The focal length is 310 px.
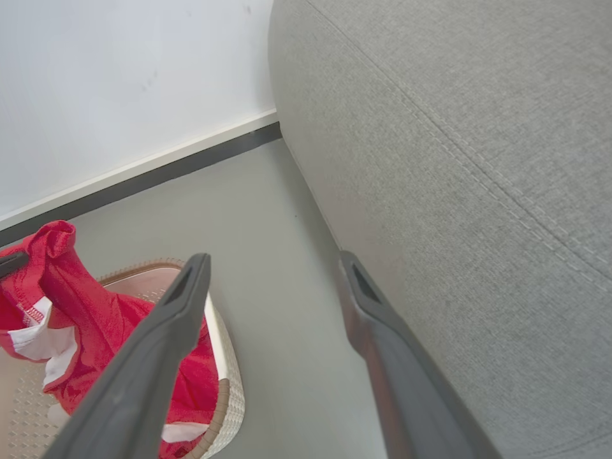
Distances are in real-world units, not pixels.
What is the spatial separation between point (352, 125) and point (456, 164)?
9.3 centimetres

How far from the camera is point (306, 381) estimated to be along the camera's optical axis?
0.401 m

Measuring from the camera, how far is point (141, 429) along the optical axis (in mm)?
58

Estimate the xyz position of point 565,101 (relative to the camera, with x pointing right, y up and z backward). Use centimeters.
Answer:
(12.2, 6.0, -15.0)

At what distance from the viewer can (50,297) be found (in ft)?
0.746

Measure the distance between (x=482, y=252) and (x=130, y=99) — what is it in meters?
0.566

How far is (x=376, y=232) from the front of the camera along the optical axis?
0.236 meters

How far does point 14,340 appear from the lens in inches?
7.53

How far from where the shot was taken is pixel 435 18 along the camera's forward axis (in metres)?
0.206

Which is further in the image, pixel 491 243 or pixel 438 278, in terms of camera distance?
pixel 438 278

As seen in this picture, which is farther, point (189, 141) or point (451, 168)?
point (189, 141)

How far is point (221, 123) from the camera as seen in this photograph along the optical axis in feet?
1.968

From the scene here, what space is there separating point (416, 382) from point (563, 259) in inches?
4.49

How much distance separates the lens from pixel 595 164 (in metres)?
0.137

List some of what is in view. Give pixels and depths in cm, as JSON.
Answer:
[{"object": "clothing", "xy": [85, 312], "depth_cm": 24.3}, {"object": "basket", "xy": [229, 383], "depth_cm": 27.3}, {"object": "seat", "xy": [480, 159], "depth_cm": 16.5}]

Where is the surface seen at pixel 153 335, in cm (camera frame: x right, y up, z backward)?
(-3.7, -2.6, -7.3)

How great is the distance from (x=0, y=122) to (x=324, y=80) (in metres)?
0.533

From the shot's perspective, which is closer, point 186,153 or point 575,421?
point 575,421
